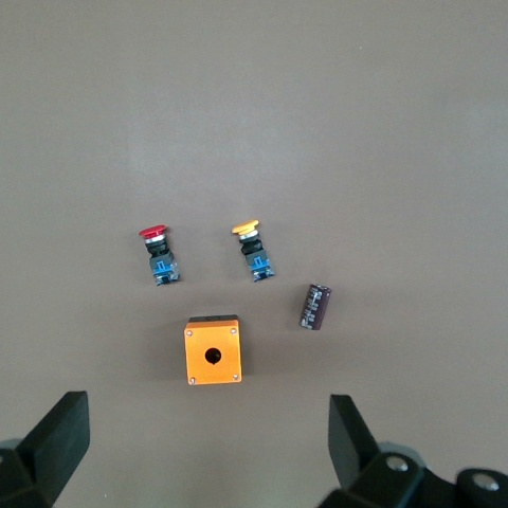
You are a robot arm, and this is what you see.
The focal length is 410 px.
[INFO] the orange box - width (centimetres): 7.0
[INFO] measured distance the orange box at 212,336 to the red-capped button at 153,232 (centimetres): 16.0
